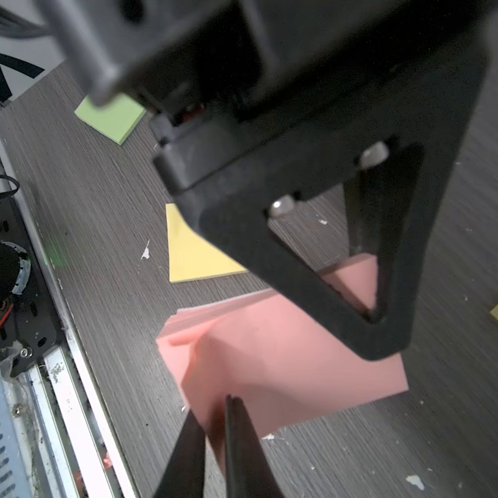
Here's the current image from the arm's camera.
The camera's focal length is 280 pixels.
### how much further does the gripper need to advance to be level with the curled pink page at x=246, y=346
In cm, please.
0.5 cm

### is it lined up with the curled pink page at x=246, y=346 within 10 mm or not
no

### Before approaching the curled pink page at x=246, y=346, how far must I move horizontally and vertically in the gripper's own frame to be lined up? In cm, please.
0.7 cm right and 2.2 cm up

